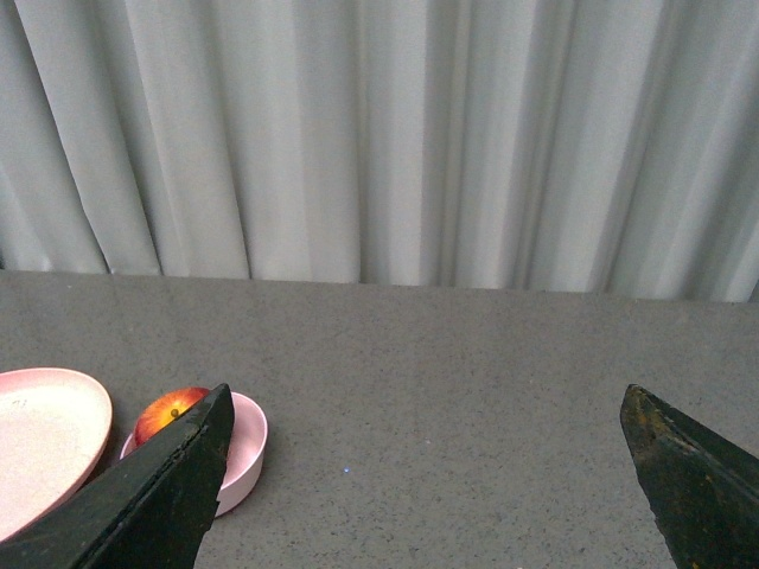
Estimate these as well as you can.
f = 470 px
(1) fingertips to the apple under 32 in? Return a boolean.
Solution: True
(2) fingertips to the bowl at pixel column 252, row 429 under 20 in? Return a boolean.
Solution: True
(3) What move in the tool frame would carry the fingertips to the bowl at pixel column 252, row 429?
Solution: 5.0 in to the left, then 10.2 in down, then 9.3 in forward
